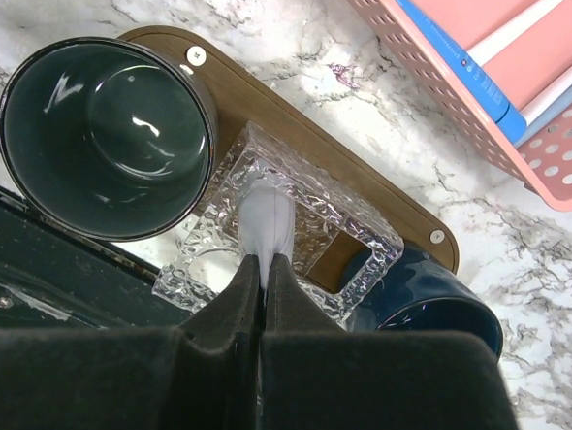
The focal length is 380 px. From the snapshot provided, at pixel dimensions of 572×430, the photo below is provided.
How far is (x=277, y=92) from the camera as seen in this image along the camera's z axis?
27.2 cm

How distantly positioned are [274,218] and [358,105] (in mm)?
155

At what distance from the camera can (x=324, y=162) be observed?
26.7 cm

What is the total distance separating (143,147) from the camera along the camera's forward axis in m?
0.244

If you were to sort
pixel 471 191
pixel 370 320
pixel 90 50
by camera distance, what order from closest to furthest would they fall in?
1. pixel 90 50
2. pixel 370 320
3. pixel 471 191

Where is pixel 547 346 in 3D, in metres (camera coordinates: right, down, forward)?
(0.270, 0.135, 0.388)

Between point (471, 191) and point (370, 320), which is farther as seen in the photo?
point (471, 191)

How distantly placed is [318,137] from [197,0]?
119mm

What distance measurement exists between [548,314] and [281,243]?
1.164 ft

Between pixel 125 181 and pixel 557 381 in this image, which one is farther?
pixel 557 381

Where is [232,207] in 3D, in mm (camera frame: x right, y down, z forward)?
(-27, -4, 191)

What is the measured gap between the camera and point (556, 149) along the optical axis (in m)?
0.262

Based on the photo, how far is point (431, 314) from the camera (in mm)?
294

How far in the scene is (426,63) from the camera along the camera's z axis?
219 millimetres

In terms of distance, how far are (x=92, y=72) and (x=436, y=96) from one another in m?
0.216

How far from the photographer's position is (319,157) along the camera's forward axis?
0.265 m

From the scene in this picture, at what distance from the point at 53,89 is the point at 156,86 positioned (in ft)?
0.214

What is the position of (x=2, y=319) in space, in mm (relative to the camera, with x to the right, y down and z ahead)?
(-241, 89, 318)

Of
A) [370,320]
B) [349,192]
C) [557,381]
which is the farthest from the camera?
[557,381]

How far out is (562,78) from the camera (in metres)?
0.275

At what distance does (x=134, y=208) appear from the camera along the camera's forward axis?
0.670 feet

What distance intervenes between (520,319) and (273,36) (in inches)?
13.71
